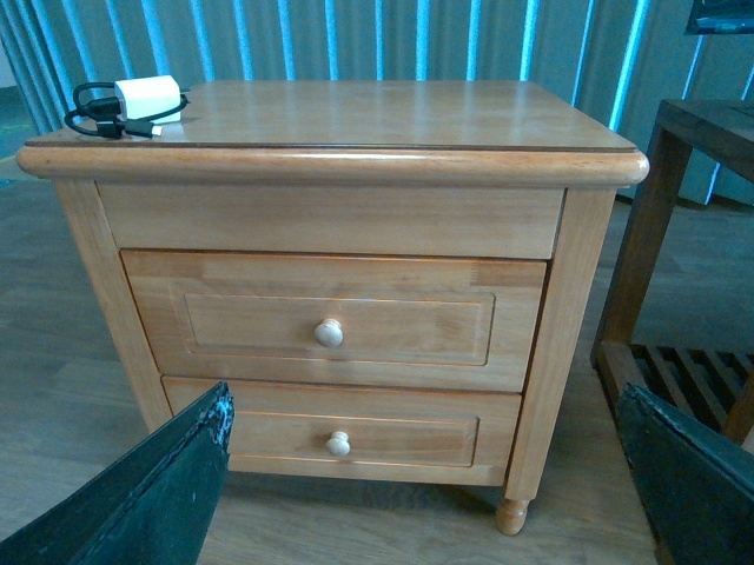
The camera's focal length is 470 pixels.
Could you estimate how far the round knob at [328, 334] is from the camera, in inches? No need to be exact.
17 in

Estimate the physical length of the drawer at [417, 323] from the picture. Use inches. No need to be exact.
15 in

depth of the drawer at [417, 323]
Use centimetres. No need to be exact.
43 cm

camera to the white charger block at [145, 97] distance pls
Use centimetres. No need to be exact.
38 cm

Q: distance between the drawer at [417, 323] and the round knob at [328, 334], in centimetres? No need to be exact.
8 cm

